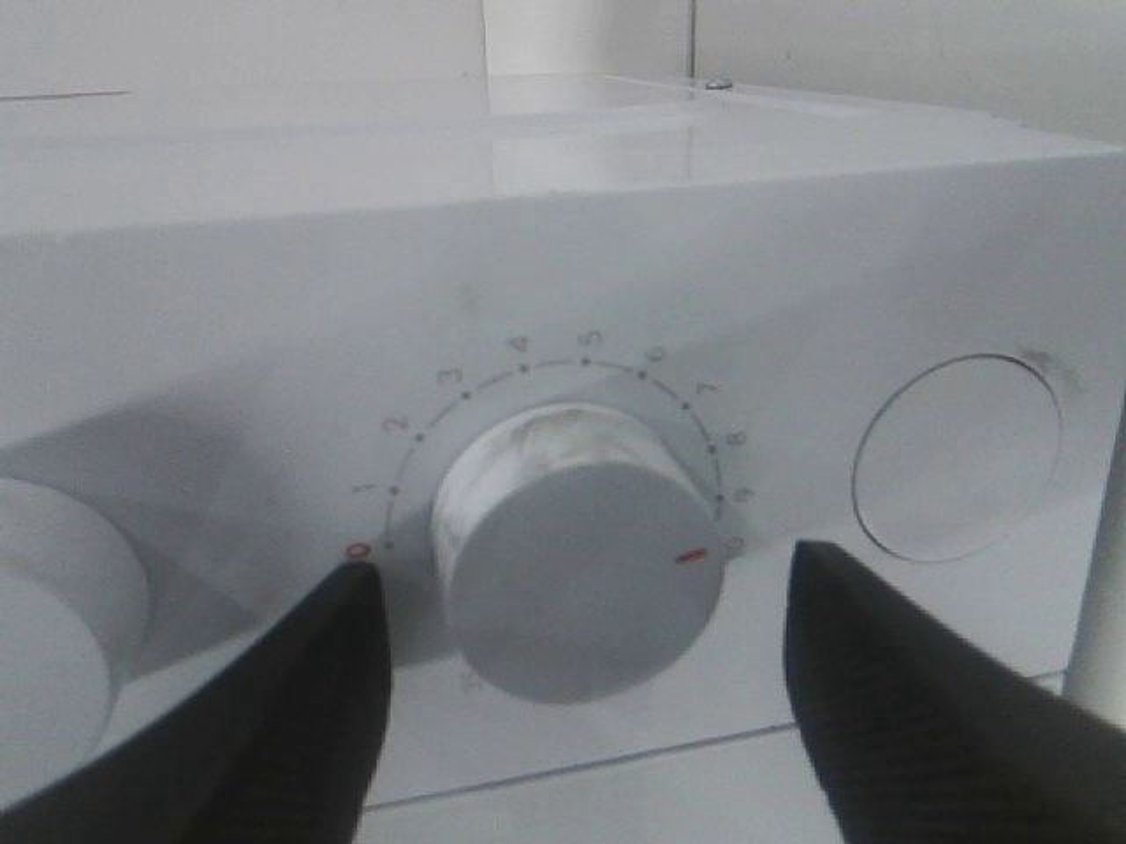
What's the grasp width for the round button?
A) 2 cm
B) 3 cm
B
What's the range from the camera to the round button?
A) 7 cm
B) 2 cm
C) 13 cm
D) 4 cm
C
Give me the range from the camera to the dial.
A) 3 cm
B) 11 cm
C) 5 cm
D) 23 cm
B
